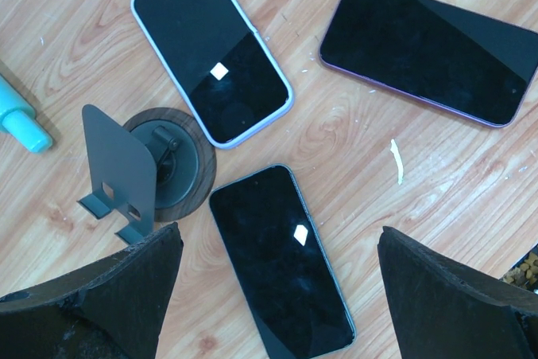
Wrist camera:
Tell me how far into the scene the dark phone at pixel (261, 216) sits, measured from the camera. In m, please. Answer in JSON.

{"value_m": 0.264}

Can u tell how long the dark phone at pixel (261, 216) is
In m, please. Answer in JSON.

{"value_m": 0.145}

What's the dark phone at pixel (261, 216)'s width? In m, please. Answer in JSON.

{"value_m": 0.069}

